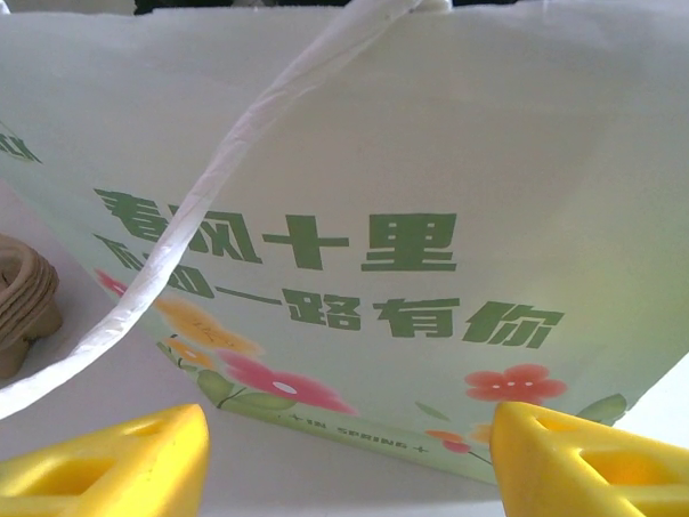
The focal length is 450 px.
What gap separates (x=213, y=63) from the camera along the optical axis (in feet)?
0.22

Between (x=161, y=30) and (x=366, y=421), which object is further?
(x=366, y=421)

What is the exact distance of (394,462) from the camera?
26.4 centimetres

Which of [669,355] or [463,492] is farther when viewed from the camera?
[463,492]

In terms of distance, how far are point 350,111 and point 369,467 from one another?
245mm

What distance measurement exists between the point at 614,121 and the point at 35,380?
95 millimetres

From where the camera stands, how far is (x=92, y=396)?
31.9 centimetres

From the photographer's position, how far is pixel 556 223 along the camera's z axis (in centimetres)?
7.8

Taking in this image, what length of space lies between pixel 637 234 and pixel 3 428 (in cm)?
39.4

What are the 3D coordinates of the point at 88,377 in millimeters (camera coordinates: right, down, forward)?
(-191, 88, 330)

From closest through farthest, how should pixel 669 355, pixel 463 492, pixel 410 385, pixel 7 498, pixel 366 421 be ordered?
1. pixel 7 498
2. pixel 669 355
3. pixel 410 385
4. pixel 366 421
5. pixel 463 492

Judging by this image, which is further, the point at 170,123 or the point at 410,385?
the point at 410,385

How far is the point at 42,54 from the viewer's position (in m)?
0.08

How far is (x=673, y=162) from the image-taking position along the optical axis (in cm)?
6.3

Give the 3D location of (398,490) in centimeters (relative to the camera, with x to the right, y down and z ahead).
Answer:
(3.1, 13.3, 25.5)

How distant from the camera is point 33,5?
0.50 metres

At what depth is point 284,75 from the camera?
0.06 meters

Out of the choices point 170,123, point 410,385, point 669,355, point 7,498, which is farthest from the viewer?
point 410,385

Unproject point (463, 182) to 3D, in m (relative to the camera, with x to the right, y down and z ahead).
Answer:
(0.020, -0.013, 0.075)

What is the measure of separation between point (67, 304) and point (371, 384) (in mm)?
326

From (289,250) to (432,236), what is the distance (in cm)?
3.4

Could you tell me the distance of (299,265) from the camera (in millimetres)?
108

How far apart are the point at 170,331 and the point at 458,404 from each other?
120 millimetres
